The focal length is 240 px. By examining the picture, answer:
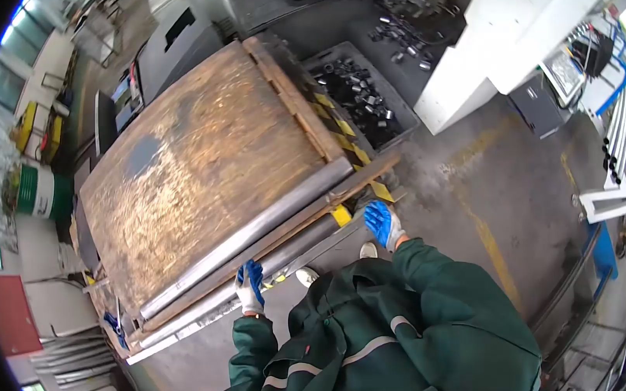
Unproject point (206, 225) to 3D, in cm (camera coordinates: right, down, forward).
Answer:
(-37.6, 10.4, 77.6)

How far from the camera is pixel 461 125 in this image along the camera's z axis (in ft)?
4.46

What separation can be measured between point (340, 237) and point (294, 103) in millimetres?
496

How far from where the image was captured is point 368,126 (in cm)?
143.5

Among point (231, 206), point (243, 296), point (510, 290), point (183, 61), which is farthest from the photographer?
point (510, 290)

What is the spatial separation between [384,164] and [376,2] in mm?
1170

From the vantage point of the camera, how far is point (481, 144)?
1372 millimetres

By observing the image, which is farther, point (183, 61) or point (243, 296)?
point (183, 61)

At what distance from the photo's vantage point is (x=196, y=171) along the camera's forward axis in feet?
2.63

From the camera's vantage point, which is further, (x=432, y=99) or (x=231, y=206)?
(x=432, y=99)

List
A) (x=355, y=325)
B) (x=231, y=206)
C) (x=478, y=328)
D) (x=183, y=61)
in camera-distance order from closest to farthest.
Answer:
(x=478, y=328), (x=355, y=325), (x=231, y=206), (x=183, y=61)

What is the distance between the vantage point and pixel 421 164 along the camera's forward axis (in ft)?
4.62

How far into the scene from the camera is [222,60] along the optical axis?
0.81m

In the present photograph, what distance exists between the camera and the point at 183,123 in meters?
0.81

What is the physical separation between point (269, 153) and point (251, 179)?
0.344 ft

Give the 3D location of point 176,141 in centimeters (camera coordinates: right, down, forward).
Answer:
(-53.5, -20.8, 80.1)

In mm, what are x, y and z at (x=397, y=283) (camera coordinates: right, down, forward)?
(196, 210, 516)

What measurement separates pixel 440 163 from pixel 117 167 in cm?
181.7

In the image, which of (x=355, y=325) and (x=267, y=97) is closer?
(x=355, y=325)

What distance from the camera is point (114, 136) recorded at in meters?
1.04

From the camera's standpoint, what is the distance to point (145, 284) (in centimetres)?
74.7

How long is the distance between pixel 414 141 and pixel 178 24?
1.65 metres

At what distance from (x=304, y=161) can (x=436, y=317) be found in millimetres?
616
